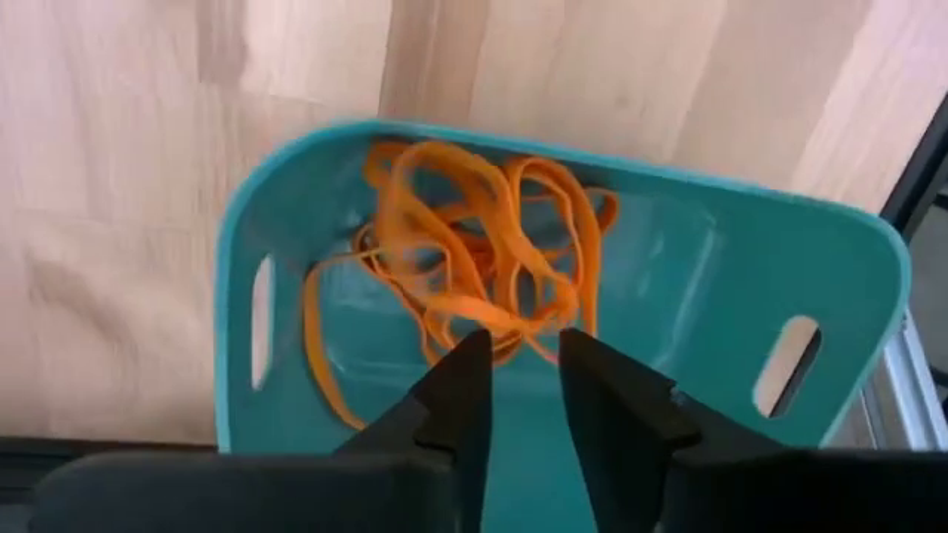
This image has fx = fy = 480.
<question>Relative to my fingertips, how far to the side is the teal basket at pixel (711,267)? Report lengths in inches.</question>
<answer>right 3</answer>
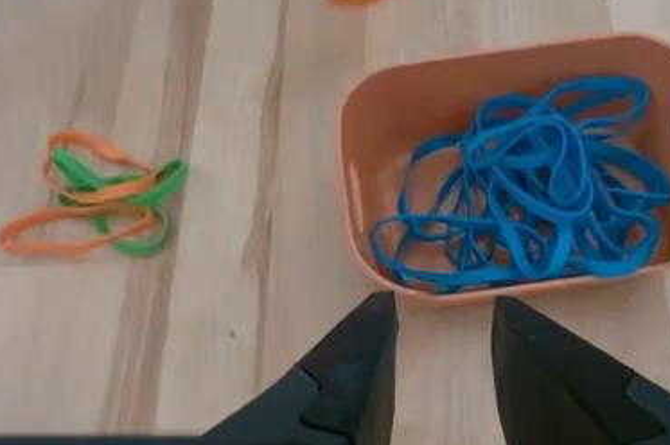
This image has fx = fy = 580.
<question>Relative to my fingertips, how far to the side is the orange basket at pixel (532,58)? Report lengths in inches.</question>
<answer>right 2</answer>
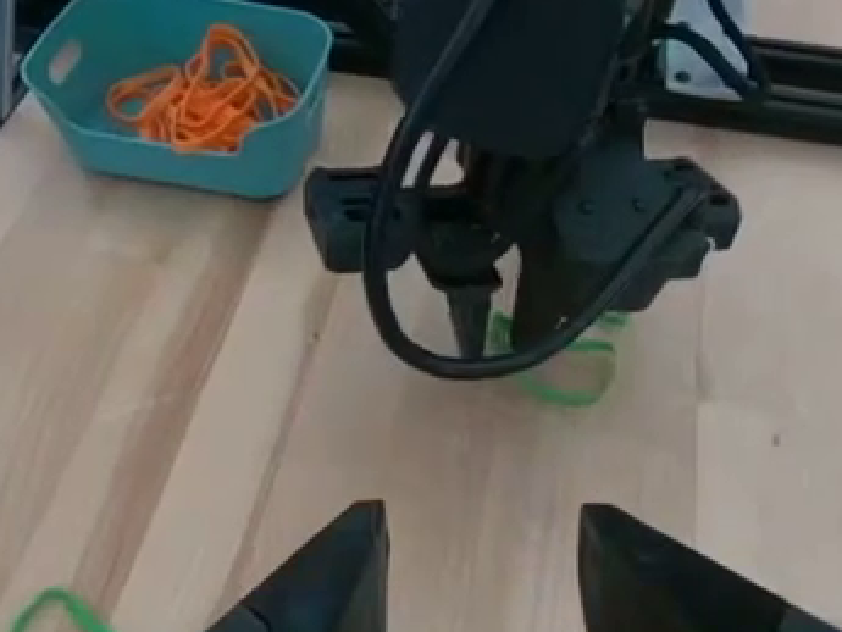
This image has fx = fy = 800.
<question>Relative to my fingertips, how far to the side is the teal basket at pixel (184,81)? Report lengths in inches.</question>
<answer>left 6</answer>
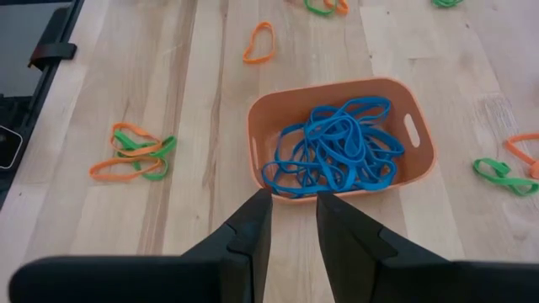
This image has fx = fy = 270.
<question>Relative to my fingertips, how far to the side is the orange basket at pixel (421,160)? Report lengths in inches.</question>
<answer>right 5</answer>
